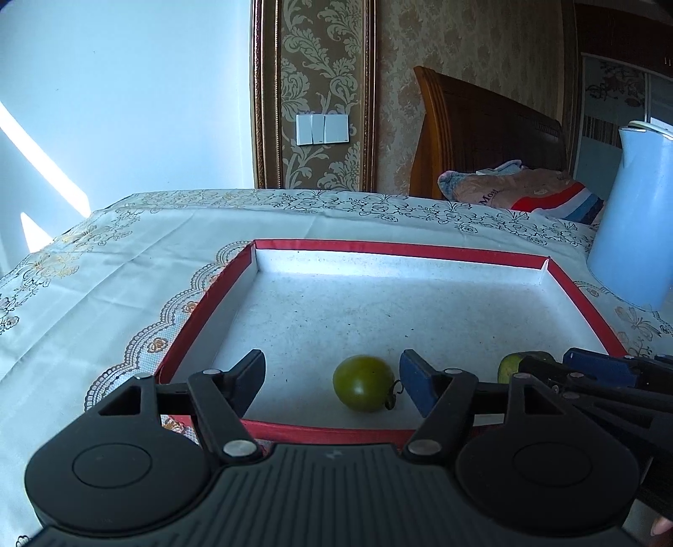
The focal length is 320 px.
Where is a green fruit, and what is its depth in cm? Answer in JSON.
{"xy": [363, 381], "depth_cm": 16.5}
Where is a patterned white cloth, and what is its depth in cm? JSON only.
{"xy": [94, 308], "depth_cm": 25.4}
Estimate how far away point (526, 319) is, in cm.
24.8
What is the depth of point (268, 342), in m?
0.230
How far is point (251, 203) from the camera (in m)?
0.520
